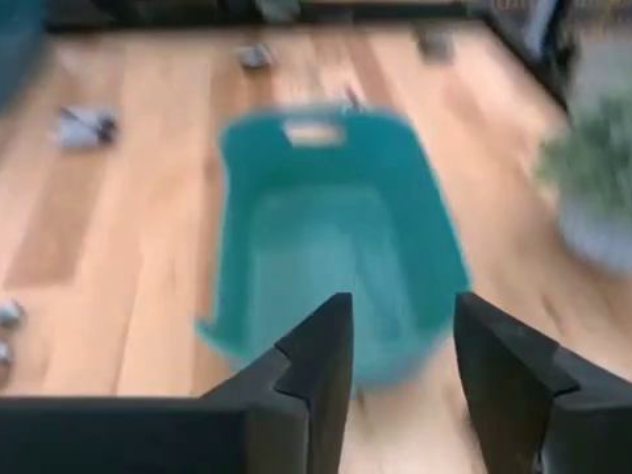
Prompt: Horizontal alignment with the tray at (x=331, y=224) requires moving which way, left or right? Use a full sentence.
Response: Horizontally, the tray at (x=331, y=224) is offset from the gripper to the left.

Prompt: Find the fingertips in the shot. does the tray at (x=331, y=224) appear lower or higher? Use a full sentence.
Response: The tray at (x=331, y=224) is higher in the shot.

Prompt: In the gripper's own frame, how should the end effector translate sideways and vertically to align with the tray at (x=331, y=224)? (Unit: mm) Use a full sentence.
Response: The alignment correction needed for the tray at (x=331, y=224) in the tool frame is 36 millimetres to the left and 58 millimetres down.

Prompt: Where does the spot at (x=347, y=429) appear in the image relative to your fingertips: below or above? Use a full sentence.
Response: In the image, the spot at (x=347, y=429) is below the fingertips.

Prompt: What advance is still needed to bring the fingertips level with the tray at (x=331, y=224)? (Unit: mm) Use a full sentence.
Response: Ignoring sideways offset, the tray at (x=331, y=224) is ahead of the fingertips along the tool axis by 242 millimetres.

